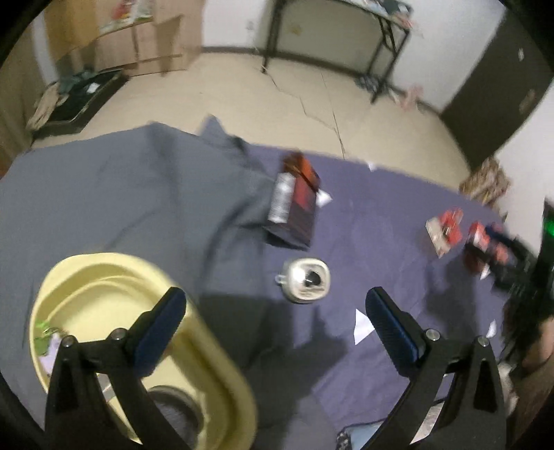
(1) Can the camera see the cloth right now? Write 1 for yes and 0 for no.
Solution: 1
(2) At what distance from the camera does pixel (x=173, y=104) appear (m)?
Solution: 0.977 metres
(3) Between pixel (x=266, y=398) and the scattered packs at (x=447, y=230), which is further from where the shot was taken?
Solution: the scattered packs at (x=447, y=230)
